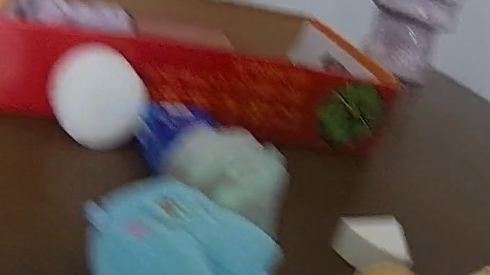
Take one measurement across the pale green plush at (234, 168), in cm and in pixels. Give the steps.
True size: about 6.6 cm
Edges: (181, 138), (283, 197)
Size in the image = sqrt((283 - 181)^2 + (197 - 138)^2) = 118 px
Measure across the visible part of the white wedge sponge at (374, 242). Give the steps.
True size: about 4.6 cm
Edges: (331, 244), (407, 242)
Size in the image = sqrt((407 - 331)^2 + (244 - 242)^2) = 76 px
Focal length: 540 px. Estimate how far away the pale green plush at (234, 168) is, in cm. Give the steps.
Distance from the camera = focal length * true size / size in the image = 540 * 6.6 / 118 = 30.2 cm
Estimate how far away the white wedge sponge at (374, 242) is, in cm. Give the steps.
Distance from the camera = focal length * true size / size in the image = 540 * 4.6 / 76 = 32.7 cm
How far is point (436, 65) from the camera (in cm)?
101.5
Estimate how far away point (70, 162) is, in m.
0.32
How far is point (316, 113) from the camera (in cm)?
43.8
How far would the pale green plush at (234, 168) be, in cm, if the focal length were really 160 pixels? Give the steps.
Distance from the camera = focal length * true size / size in the image = 160 * 6.6 / 118 = 8.9 cm
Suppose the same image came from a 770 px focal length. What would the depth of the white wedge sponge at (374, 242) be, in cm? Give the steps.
Distance from the camera = focal length * true size / size in the image = 770 * 4.6 / 76 = 46.6 cm
